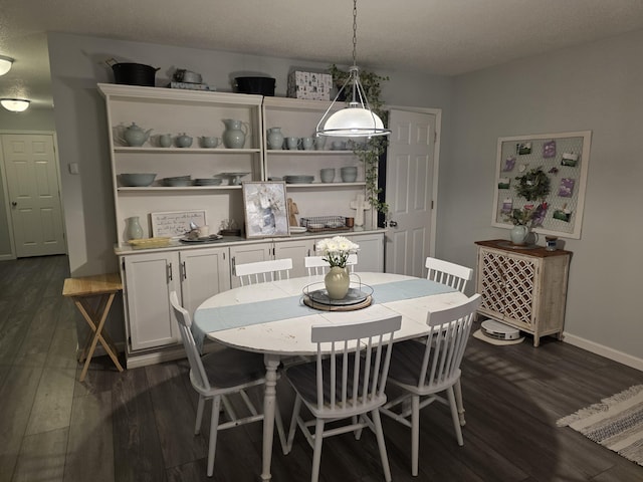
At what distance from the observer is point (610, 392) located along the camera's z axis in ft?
9.42

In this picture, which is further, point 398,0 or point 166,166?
point 166,166

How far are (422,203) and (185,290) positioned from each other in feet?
8.84

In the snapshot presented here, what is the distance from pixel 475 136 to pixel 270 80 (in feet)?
7.35

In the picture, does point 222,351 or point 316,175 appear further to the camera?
point 316,175

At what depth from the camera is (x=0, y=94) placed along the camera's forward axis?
5.54m

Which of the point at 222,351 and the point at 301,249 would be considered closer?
the point at 222,351

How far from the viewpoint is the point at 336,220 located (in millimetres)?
4234

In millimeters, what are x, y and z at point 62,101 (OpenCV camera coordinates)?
(-1931, -1039, 3197)

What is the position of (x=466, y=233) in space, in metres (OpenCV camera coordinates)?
(1.58, -0.08, 4.67)

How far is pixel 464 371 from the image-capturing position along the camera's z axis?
3.18 m

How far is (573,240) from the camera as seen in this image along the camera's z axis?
3613mm

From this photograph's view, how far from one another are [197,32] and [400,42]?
155cm

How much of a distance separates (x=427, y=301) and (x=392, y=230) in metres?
2.06

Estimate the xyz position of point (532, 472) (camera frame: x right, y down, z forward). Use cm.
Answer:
(105, 115, 213)

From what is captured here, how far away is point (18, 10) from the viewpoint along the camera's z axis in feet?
8.67

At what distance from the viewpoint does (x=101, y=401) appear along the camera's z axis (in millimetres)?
2814

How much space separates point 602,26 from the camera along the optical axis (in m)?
3.02

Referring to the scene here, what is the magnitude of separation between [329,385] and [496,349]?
2.07 m

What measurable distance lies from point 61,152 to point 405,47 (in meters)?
2.82

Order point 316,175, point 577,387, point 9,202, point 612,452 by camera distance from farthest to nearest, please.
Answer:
point 9,202 → point 316,175 → point 577,387 → point 612,452

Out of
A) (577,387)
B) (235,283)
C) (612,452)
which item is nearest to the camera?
(612,452)

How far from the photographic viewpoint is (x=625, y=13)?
276 cm
